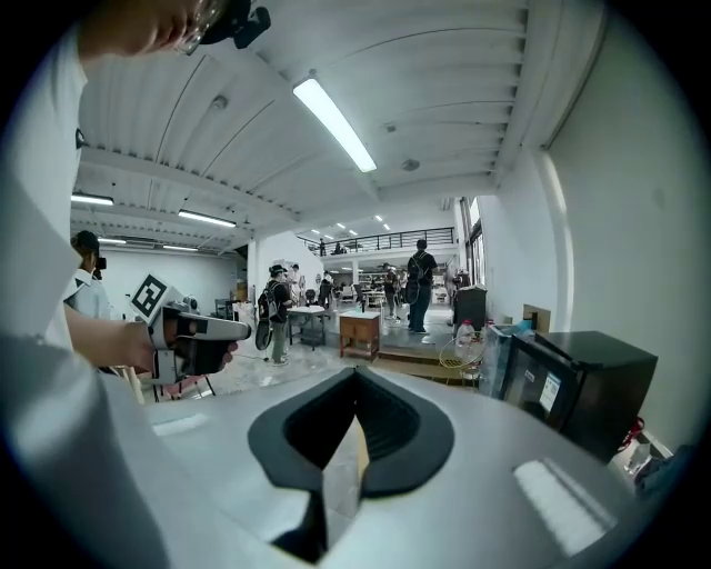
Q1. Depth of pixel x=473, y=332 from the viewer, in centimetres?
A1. 195.6 centimetres

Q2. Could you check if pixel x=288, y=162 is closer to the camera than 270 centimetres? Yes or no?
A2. yes

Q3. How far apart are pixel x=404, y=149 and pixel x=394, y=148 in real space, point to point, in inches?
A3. 5.1 inches

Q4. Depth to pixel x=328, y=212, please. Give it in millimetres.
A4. 3283 millimetres

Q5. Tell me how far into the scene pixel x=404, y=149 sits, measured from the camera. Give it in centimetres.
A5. 172.5 centimetres

